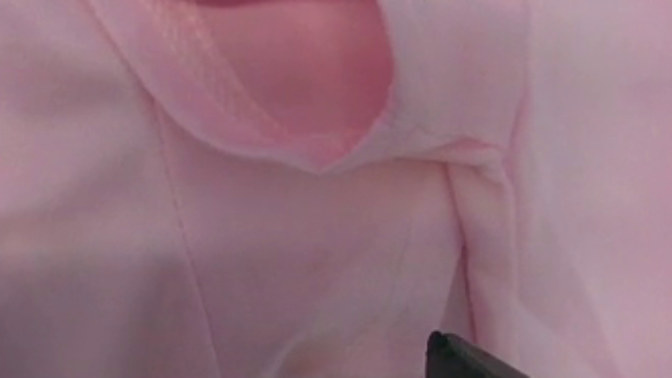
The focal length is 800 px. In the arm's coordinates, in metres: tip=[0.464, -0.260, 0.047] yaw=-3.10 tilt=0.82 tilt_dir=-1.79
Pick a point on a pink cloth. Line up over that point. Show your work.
Pink cloth: pixel (217, 79)
Where the gripper would land: (165, 318)
Error right in the image ≈ 0.011 m
Error up in the image ≈ 0.053 m
Image right, in the arm's axes = (cos(yaw), sin(yaw)) = (cos(-3.10), sin(-3.10)) = (-0.999, -0.042)
Image up, in the arm's axes = (-sin(yaw), cos(yaw)) = (0.042, -0.999)
Move = error right · image right + error up · image up = 0.011 · (-0.999, -0.042) + 0.053 · (0.042, -0.999) = (-0.009, -0.053) m
Goal = tip + move = (0.464, -0.260) + (-0.009, -0.053) = (0.455, -0.313) m
Length of the move = √((-0.009)² + (-0.053)²) = 0.054 m
Lined up before moving (within 0.02 m)? 0.054 ≥ 0.02, so no
